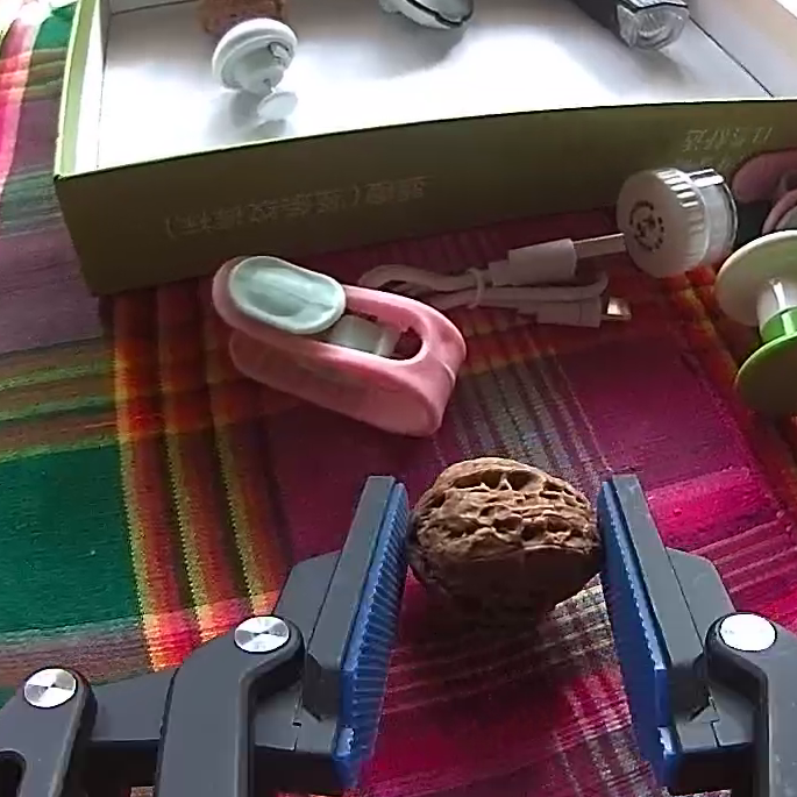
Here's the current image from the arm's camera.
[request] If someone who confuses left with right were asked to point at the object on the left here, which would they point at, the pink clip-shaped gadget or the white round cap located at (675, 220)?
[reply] The white round cap.
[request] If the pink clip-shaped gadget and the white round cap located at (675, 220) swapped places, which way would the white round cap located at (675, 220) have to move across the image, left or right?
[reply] Left.
